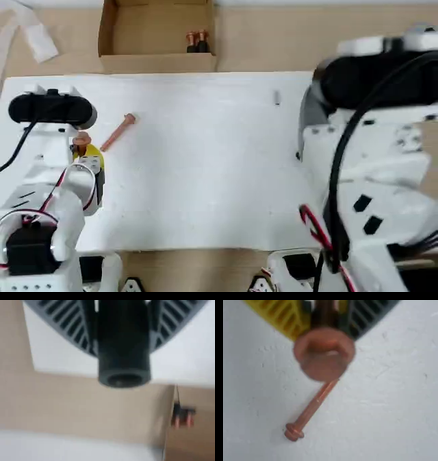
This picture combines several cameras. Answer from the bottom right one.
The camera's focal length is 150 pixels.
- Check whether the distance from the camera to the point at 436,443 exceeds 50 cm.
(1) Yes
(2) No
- 2
